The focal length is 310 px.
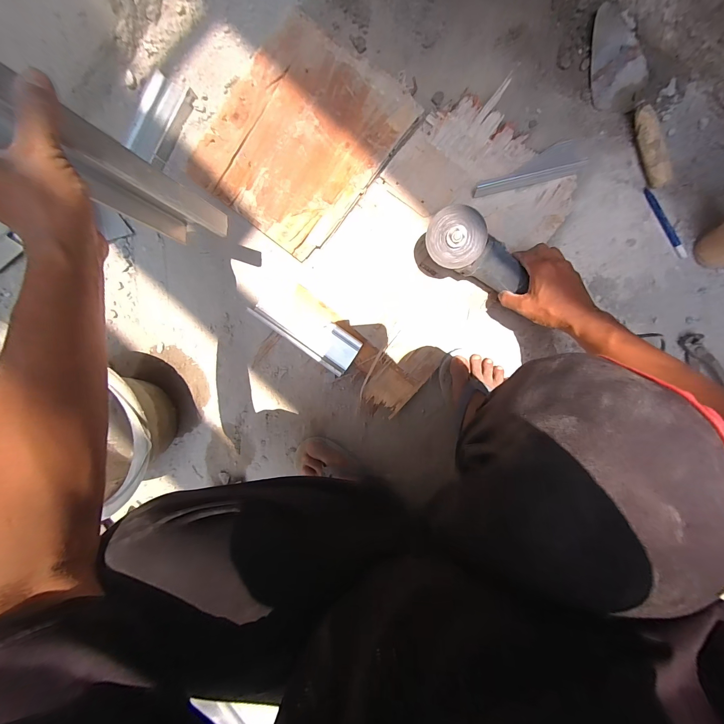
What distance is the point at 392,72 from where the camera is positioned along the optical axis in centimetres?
55.5

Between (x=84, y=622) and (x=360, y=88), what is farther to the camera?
(x=360, y=88)

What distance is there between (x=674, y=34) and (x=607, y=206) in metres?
0.255

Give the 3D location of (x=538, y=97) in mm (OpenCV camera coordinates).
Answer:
(305, -459, 540)

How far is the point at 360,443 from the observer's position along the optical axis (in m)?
0.601

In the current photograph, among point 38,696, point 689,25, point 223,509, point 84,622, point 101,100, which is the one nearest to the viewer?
point 38,696

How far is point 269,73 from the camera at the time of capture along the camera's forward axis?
56.9cm

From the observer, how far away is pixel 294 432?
2.021ft

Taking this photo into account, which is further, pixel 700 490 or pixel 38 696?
pixel 38 696

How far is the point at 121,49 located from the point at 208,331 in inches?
21.62

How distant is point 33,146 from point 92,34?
560 mm

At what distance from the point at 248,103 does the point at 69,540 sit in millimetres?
705

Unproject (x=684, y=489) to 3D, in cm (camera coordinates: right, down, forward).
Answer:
(13.2, 5.2, 12.7)

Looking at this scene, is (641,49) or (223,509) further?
(641,49)

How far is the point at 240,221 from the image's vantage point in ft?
1.962

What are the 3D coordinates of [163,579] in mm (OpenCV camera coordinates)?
(-134, 146, 209)

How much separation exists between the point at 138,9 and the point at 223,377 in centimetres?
68.3

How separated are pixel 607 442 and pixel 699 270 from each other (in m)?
0.647

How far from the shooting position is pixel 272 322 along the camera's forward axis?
59.4cm

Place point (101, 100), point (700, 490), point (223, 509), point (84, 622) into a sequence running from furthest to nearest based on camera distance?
point (101, 100) → point (223, 509) → point (84, 622) → point (700, 490)

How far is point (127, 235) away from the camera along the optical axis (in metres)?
0.628

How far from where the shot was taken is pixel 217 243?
606 mm

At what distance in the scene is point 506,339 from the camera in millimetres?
560
